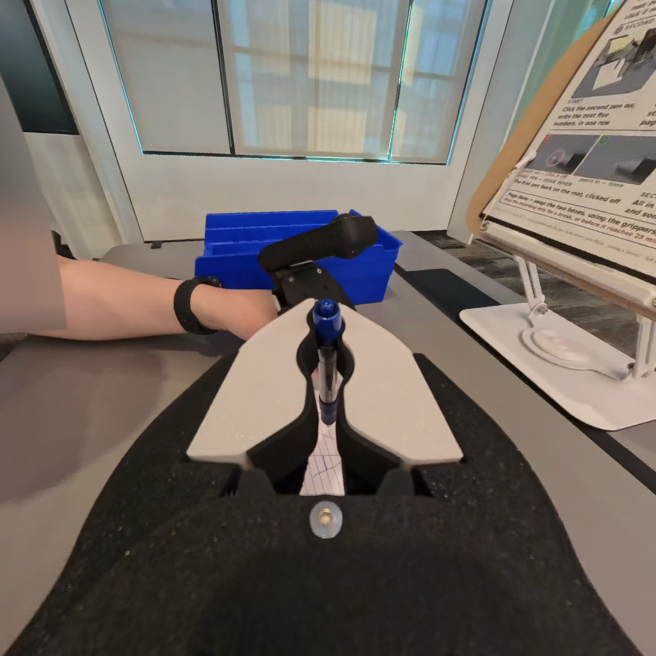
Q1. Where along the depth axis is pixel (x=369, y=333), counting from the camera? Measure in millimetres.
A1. Roughly 103 millimetres from the viewpoint.

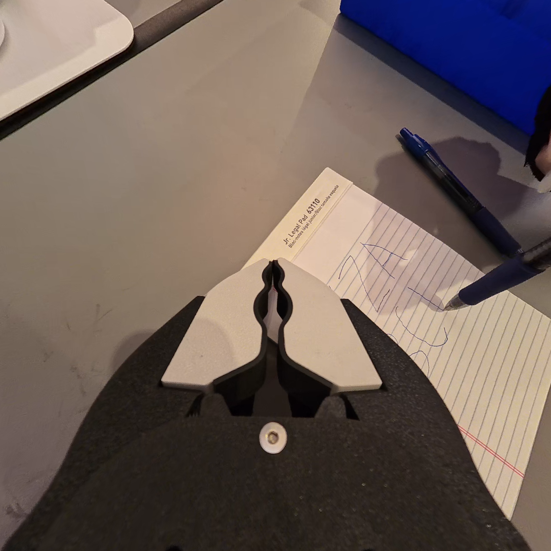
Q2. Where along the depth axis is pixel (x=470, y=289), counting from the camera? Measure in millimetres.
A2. Roughly 135 millimetres from the viewpoint.

